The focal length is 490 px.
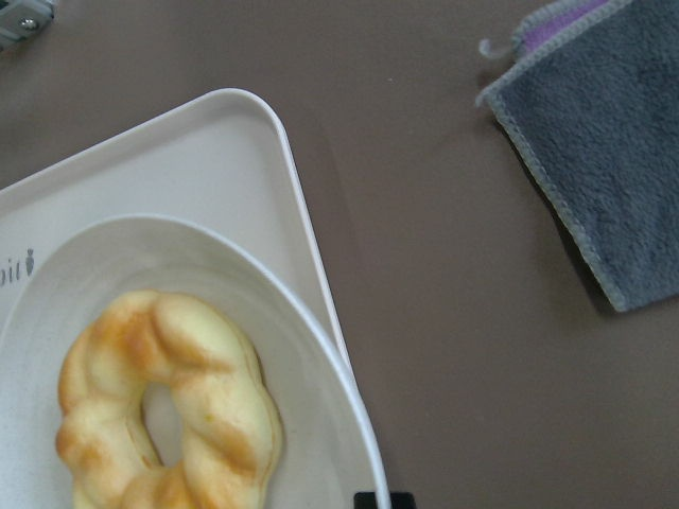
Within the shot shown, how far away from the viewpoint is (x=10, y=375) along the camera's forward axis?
0.249 metres

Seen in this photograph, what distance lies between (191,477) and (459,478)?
0.121 meters

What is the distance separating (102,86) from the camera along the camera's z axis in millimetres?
299

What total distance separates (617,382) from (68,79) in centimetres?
34.8

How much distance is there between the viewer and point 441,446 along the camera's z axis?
9.16 inches

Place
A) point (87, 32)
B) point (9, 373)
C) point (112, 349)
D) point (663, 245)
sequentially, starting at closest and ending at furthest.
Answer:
point (663, 245)
point (112, 349)
point (9, 373)
point (87, 32)

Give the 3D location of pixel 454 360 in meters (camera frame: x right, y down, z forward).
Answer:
(0.053, 0.050, 0.230)

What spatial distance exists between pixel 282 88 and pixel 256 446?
17.6 centimetres

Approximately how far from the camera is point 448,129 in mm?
229

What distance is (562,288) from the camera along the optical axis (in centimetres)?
21.4

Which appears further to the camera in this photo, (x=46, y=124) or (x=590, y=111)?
(x=46, y=124)

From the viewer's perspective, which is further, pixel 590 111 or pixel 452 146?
pixel 452 146

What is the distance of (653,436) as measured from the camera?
20.3cm

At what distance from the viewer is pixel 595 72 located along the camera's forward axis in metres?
0.202

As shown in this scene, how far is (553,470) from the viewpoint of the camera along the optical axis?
21.6 centimetres

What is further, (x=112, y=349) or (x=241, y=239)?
(x=241, y=239)

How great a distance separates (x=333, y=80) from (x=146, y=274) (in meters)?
0.133

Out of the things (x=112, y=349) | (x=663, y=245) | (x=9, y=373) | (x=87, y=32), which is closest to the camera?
(x=663, y=245)

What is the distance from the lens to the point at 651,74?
195 millimetres

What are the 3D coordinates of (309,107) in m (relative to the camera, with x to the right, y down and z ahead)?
(-0.016, -0.075, 0.253)

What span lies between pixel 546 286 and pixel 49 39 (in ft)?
1.090

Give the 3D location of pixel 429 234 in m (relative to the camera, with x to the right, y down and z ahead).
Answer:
(0.042, -0.009, 0.233)

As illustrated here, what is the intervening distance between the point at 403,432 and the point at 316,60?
19.1cm
